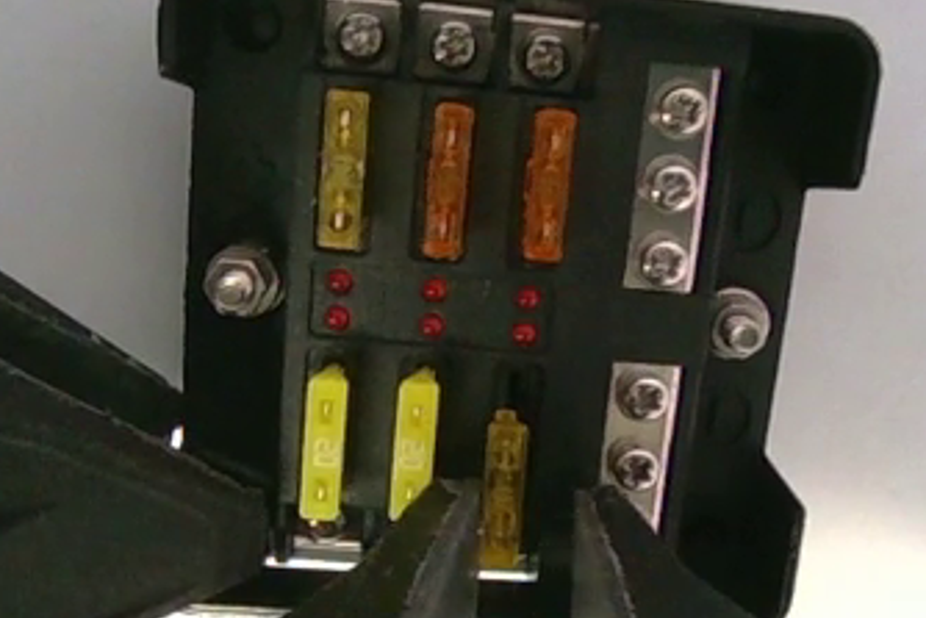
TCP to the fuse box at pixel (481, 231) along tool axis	2.3 cm
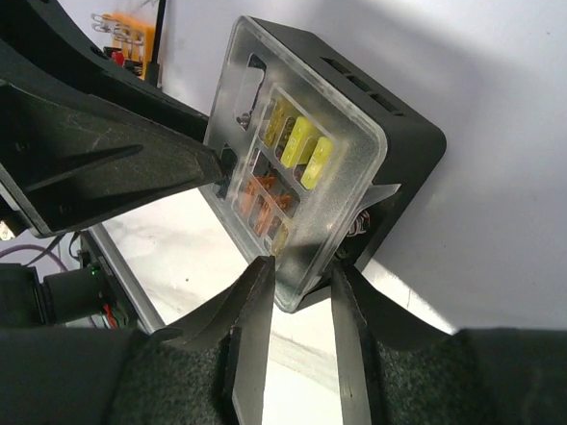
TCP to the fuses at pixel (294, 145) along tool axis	2.2 cm
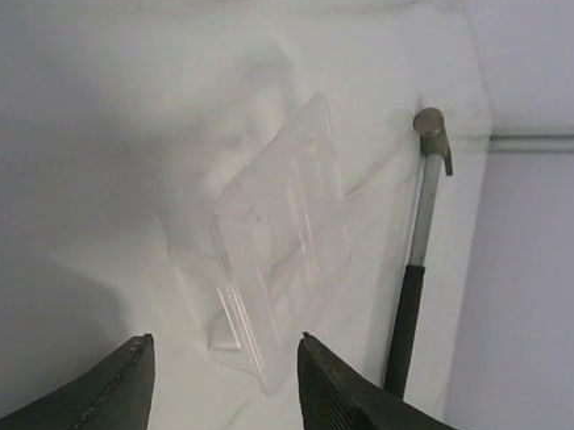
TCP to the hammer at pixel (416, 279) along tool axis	16.9 cm
